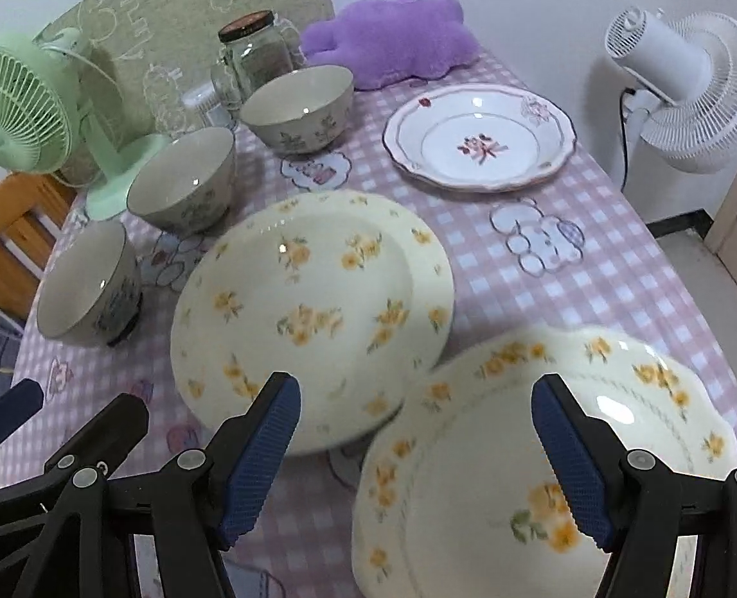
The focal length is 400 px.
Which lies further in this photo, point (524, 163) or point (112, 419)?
point (524, 163)

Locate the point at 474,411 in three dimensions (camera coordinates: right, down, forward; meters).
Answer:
(0.056, 0.061, 0.201)

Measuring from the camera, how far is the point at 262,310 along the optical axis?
0.964ft

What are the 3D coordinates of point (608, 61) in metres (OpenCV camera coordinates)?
(0.427, -0.433, 0.527)

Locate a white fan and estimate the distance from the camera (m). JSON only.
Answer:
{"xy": [694, 81], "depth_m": 0.351}

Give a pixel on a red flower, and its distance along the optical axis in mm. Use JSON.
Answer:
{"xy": [479, 143], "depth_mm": 348}

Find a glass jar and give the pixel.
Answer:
[253,49]

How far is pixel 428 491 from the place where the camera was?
7.38 inches

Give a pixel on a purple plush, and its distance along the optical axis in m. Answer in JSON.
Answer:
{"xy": [399, 37], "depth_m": 0.406}

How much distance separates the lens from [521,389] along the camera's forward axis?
0.660 ft

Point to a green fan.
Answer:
[26, 113]

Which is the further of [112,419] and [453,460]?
[453,460]

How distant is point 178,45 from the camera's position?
0.439m

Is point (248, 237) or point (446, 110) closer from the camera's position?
point (248, 237)

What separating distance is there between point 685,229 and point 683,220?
0.069 m

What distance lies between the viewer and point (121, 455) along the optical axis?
0.364 feet

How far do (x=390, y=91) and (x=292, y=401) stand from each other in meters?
0.446

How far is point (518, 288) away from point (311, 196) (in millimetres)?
178

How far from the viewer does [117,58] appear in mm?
423

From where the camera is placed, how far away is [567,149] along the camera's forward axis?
285 mm

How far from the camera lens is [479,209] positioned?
31.1 cm

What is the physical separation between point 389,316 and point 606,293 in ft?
0.507
